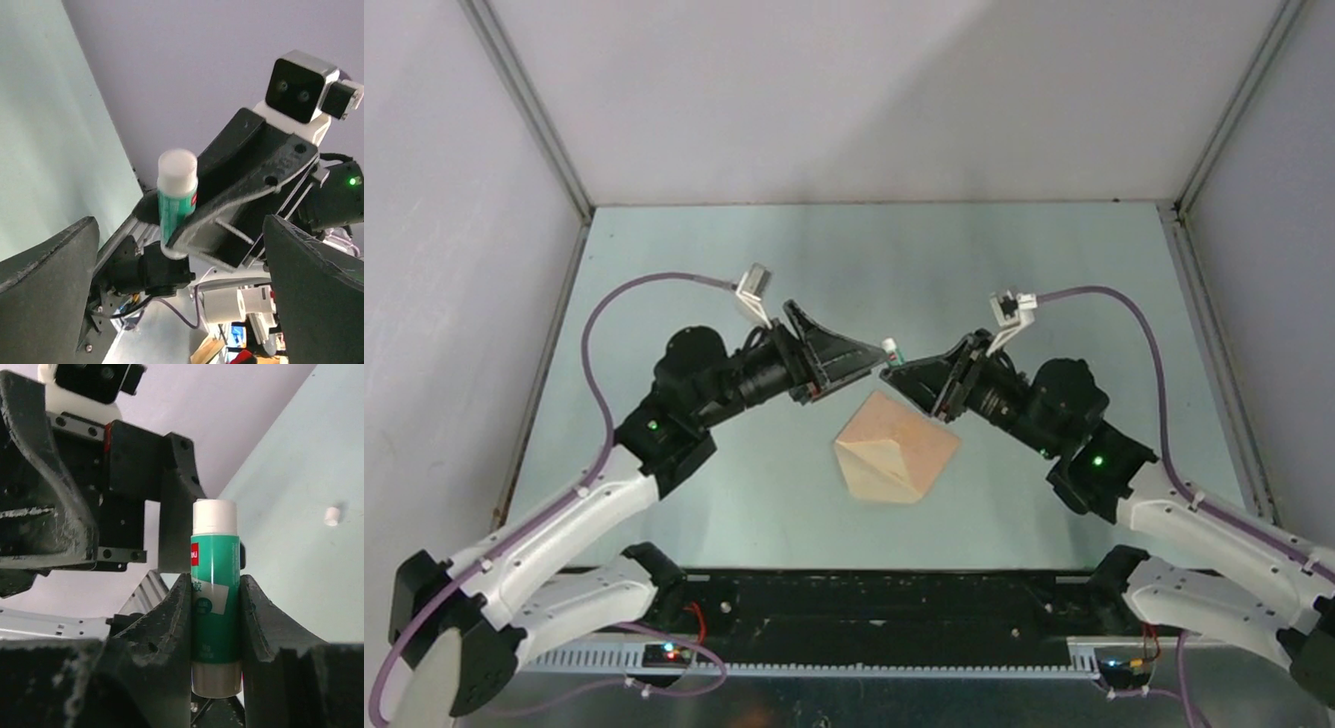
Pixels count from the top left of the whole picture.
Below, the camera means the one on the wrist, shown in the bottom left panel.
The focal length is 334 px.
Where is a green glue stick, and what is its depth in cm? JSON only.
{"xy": [215, 581], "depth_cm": 12.1}
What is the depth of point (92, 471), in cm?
21.8
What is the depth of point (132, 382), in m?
0.232
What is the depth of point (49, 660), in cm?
3.3
